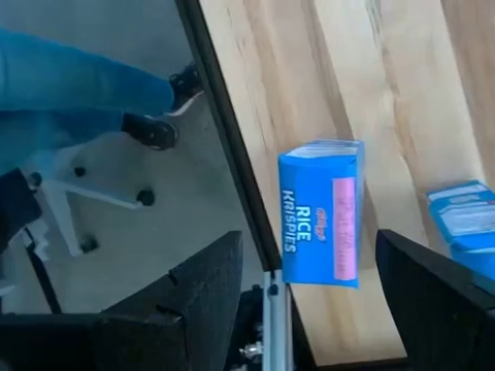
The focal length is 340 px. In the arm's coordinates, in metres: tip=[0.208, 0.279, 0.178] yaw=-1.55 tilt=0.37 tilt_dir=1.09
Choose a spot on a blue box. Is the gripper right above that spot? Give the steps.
Blue box: pixel (322, 165)
Going straight down, the gripper lands at: (342, 202)
Error right in the picture ~ -0.011 m
Error up in the picture ~ 0.018 m
Picture right, in the arm's axes = (cos(yaw), sin(yaw)) = (cos(-1.55), sin(-1.55)) = (0.021, -1.000)
Picture up, in the arm's axes = (-sin(yaw), cos(yaw)) = (1.000, 0.021)
Move = error right * picture right + error up * picture up = -0.011 * (0.021, -1.000) + 0.018 * (1.000, 0.021) = (0.018, 0.011) m
Goal = tip + move = (0.208, 0.279) + (0.018, 0.011) = (0.226, 0.290) m
Distance to move = sqrt(0.018**2 + 0.011**2) = 0.021 m
Lined up (within 0.02 m)? 0.021 >= 0.02, so no
